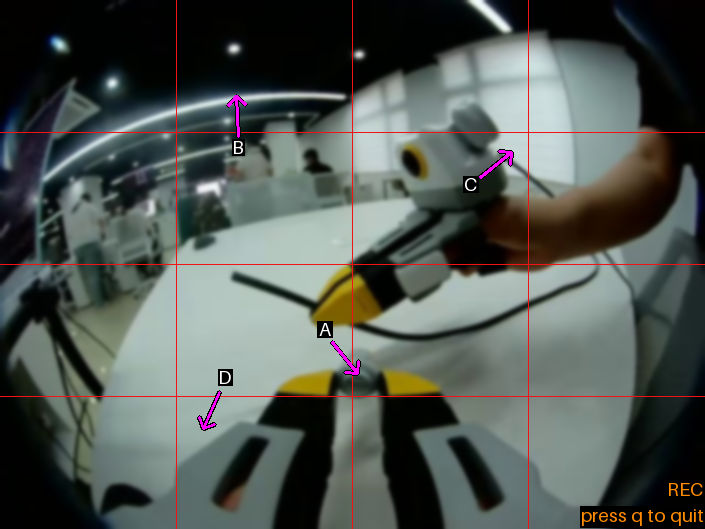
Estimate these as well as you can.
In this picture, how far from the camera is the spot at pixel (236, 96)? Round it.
3.05 m

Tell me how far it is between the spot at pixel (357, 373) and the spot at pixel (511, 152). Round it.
2.88 m

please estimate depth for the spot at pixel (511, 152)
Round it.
1.96 m

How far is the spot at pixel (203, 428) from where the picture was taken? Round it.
0.12 m

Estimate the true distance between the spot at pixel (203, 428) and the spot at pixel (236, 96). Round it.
4.92 m

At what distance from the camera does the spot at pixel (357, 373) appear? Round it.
0.11 m

